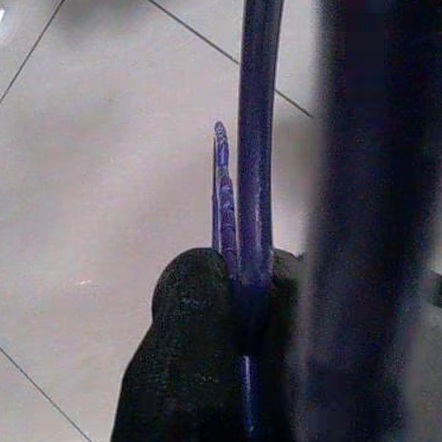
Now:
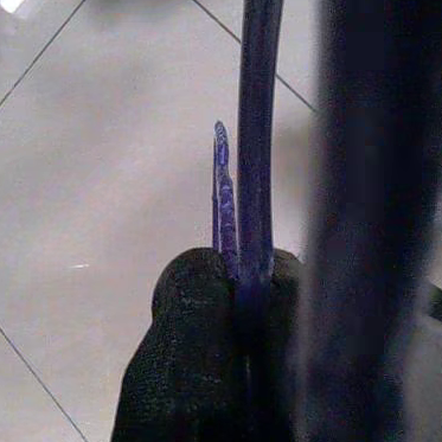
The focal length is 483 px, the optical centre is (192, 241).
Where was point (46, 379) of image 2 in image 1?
[59, 399]
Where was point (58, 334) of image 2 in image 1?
[65, 353]
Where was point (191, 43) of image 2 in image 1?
[162, 49]
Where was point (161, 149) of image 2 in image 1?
[145, 158]
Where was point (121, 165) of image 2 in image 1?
[108, 178]
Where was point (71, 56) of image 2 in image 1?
[46, 76]
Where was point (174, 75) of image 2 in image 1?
[150, 82]
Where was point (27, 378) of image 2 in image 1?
[40, 400]
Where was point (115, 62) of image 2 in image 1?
[90, 77]
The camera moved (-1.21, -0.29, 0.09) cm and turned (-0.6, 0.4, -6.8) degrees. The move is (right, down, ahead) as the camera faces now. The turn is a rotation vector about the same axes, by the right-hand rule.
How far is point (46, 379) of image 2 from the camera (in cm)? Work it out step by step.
Match in image 1: (59, 399)
Lens distortion: small
Without the rotation = (59, 399) rotated by (0.6, -0.4, 6.8) degrees = (38, 377)
Disparity in x = 38 - 46 = -8 px, too small to triangulate
Depth ≈ 74.2 cm
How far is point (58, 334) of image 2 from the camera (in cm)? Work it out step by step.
Match in image 1: (65, 353)
Lens distortion: small
Without the rotation = (65, 353) rotated by (0.6, -0.4, 6.8) degrees = (50, 332)
Disparity in x = 50 - 58 = -8 px, too small to triangulate
Depth ≈ 73.6 cm
